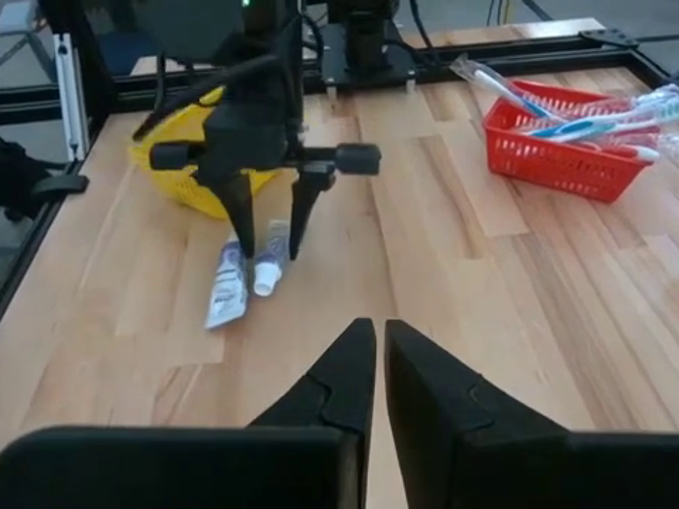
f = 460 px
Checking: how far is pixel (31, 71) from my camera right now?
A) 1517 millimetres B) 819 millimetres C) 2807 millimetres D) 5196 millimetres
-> C
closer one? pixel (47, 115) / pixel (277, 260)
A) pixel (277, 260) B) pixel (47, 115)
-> A
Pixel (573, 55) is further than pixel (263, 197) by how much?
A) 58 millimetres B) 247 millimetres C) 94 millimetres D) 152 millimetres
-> D
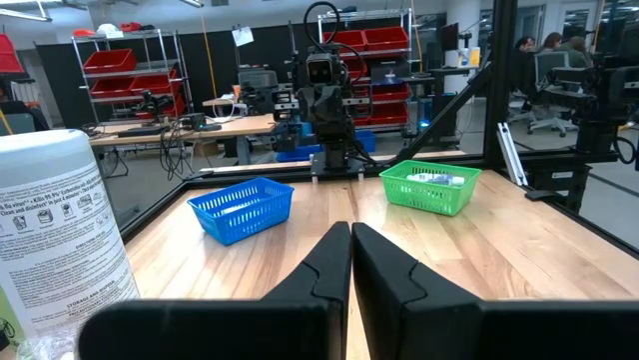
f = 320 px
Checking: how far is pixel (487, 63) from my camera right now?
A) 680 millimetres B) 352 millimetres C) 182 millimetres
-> A
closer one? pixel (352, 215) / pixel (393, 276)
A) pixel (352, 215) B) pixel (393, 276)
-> B
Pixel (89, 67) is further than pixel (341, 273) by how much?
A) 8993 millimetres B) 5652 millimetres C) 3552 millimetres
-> C
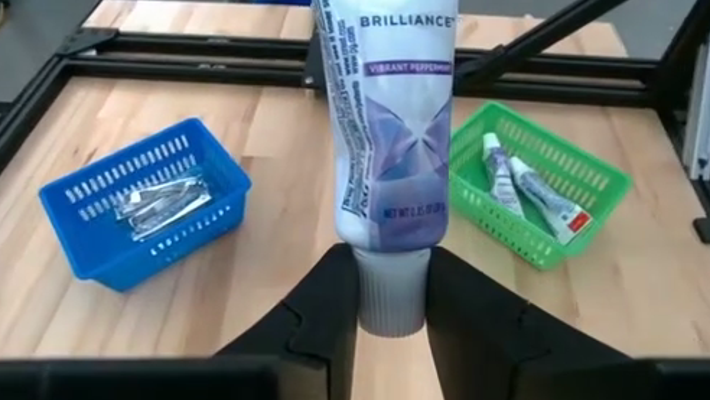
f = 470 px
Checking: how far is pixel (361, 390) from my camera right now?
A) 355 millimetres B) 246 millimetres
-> A
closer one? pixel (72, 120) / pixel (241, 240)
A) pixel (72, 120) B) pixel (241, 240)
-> B
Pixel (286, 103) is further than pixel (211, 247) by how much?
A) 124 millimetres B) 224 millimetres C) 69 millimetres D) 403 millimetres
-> A
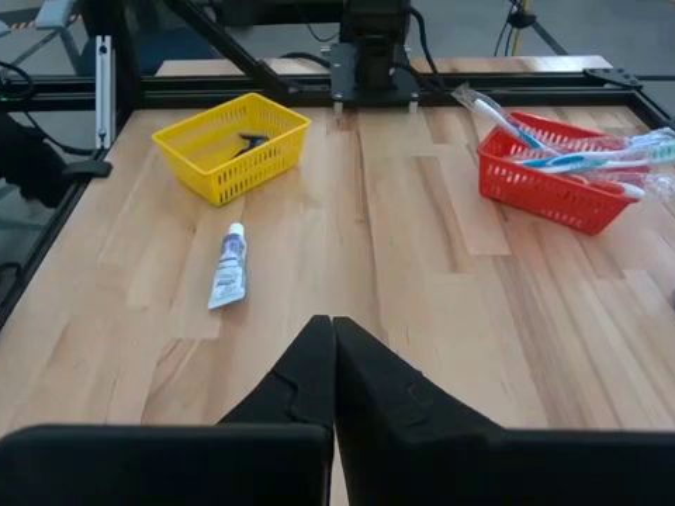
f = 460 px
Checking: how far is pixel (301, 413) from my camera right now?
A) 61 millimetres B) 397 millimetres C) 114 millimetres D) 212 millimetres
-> A
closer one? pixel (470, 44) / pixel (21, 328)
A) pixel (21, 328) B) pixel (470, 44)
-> A
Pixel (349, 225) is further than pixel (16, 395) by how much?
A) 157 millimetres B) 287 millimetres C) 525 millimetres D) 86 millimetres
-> A
